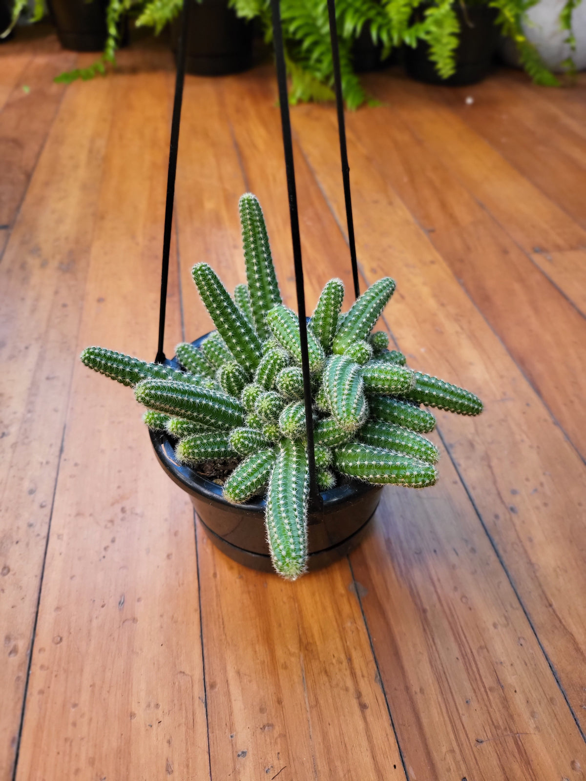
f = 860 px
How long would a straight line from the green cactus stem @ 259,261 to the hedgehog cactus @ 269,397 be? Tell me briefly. It comes to 0.095 m.
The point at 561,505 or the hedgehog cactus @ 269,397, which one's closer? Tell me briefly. The hedgehog cactus @ 269,397 is closest.
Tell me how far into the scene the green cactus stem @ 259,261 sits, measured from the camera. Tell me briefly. Its depth is about 0.563 m.
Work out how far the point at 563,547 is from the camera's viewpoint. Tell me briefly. It's roughly 0.623 m from the lens.
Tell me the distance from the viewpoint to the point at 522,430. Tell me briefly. I'd say 0.710 m.
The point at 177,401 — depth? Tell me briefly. The camera is 0.511 m from the point at 177,401.
